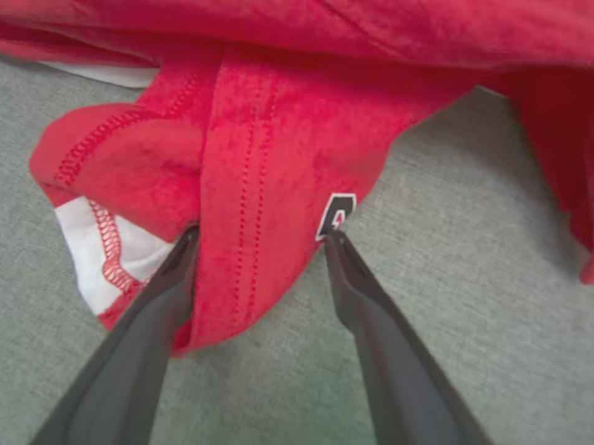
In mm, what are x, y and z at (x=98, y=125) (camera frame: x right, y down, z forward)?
(-59, -29, 84)

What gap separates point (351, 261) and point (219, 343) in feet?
0.170

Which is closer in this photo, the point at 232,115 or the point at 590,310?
the point at 232,115

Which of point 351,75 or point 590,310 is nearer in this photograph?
point 351,75

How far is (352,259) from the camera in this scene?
9.2 cm

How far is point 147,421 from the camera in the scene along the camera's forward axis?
0.200 ft

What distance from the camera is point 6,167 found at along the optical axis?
106mm

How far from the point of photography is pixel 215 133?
0.289 feet

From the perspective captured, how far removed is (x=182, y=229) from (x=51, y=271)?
0.052m

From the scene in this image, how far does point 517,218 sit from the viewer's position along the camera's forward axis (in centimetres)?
12.8

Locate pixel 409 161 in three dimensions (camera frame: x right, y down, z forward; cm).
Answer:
(4.5, -2.5, 12.8)

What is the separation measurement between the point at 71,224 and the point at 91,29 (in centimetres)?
7.0

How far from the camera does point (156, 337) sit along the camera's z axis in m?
0.067

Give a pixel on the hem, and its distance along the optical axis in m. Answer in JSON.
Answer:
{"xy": [244, 290], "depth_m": 0.090}

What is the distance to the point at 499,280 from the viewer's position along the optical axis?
0.390 feet

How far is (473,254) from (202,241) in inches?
3.93

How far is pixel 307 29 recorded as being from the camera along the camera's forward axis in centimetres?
7.7

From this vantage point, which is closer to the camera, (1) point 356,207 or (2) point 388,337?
(2) point 388,337
